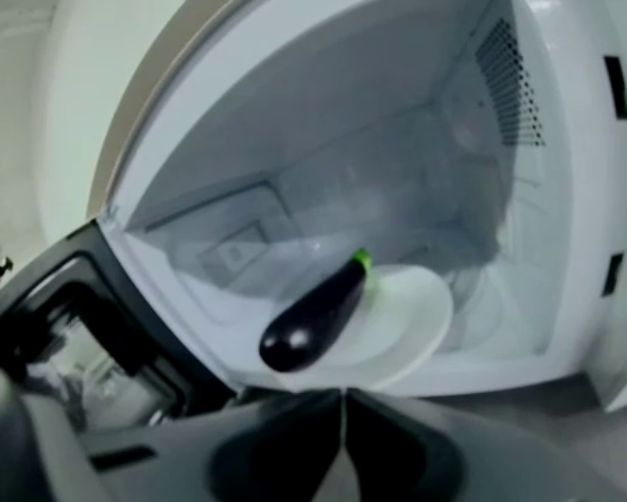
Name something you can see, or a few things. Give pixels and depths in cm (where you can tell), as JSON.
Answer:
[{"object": "open microwave", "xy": [562, 144]}, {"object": "white plate", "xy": [419, 326]}, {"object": "eggplant", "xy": [314, 320], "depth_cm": 13.9}]

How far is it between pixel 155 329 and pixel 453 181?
1.262 feet

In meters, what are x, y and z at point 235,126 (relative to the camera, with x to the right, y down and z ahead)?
(-0.047, -0.074, 0.117)

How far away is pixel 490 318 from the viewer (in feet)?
0.344

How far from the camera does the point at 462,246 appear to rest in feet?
0.654

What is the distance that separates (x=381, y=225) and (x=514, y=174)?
0.830ft

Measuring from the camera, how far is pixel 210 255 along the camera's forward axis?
25.1 centimetres

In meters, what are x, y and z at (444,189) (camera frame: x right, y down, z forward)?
(0.180, -0.093, 0.262)

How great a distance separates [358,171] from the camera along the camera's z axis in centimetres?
32.2

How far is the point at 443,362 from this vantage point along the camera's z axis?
0.334ft

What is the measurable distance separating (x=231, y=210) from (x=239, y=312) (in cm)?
14.6

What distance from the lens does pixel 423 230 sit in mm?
285

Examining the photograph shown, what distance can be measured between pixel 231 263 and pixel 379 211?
0.237 m

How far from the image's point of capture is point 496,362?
82 mm

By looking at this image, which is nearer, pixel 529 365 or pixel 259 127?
pixel 529 365

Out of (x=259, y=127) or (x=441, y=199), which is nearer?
(x=259, y=127)

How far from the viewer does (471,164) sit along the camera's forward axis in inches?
6.28

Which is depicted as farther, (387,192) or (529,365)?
(387,192)
